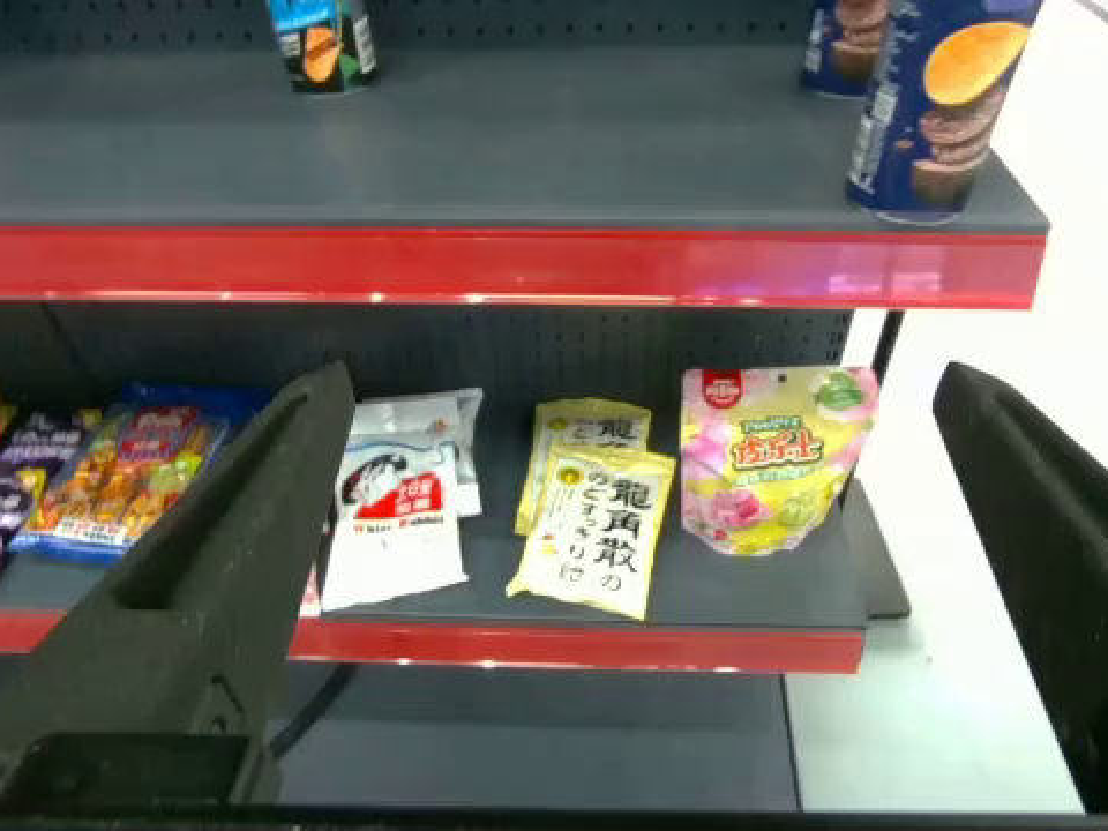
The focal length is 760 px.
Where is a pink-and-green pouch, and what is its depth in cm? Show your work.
Pixel: (776, 458)
Endpoints: (682, 460), (857, 460)
Apparent size = 857 - 682 = 175 px
Actual size ≈ 16.4 cm
Distance from the camera = focal length × actual size / apparent size = 760 × 16.4 / 175 = 71.2 cm
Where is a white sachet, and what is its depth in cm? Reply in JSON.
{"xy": [400, 497], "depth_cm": 75.2}
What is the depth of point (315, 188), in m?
0.438
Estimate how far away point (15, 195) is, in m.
0.442
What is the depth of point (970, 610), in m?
1.283
